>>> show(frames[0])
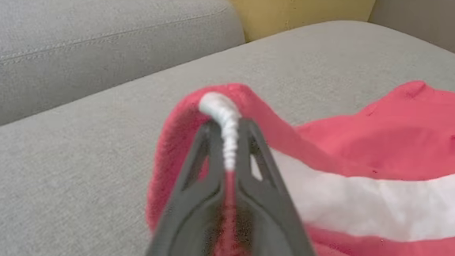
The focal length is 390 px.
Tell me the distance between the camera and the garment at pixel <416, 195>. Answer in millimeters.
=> 222 mm
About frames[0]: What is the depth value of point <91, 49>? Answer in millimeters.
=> 493 mm
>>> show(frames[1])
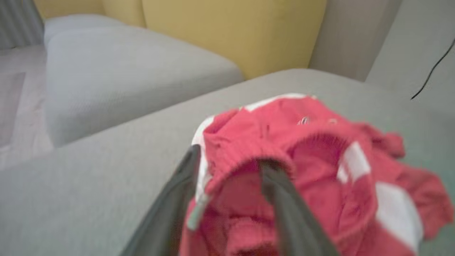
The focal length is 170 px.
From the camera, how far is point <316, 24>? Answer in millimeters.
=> 640 mm
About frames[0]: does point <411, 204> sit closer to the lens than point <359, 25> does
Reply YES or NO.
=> YES
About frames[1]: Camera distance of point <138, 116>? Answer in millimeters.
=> 420 mm
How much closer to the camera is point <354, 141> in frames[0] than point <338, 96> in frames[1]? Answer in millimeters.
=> 74 mm
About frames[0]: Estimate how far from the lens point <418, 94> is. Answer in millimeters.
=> 343 mm
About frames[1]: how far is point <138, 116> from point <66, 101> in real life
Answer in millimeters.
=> 146 mm
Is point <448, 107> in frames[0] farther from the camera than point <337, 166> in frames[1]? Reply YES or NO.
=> YES
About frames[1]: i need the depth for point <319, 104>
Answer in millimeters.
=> 240 mm
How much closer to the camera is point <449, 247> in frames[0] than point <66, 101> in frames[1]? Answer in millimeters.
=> 151 mm
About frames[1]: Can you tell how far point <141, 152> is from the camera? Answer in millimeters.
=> 193 mm
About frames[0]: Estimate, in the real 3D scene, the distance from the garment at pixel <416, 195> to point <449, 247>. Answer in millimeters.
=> 31 mm
